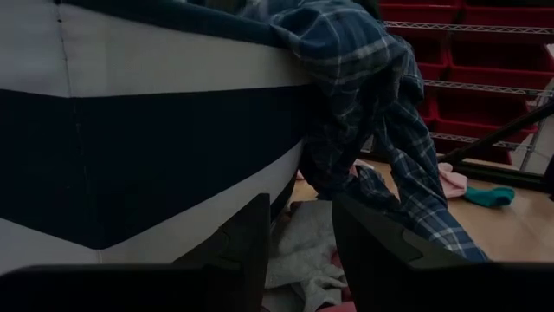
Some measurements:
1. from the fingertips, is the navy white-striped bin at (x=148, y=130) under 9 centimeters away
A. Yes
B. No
A. Yes
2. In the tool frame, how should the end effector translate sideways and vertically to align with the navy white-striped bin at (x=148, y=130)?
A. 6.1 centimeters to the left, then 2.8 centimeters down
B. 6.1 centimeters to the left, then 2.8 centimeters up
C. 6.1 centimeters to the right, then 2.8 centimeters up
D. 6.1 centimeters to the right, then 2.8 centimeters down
B. 6.1 centimeters to the left, then 2.8 centimeters up
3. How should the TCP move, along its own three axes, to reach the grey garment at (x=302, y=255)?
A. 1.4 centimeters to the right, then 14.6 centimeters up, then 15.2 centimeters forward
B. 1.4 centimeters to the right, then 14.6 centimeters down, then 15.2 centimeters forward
B. 1.4 centimeters to the right, then 14.6 centimeters down, then 15.2 centimeters forward
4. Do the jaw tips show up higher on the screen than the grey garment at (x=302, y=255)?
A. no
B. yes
B. yes
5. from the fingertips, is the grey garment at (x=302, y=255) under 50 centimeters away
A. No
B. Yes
B. Yes
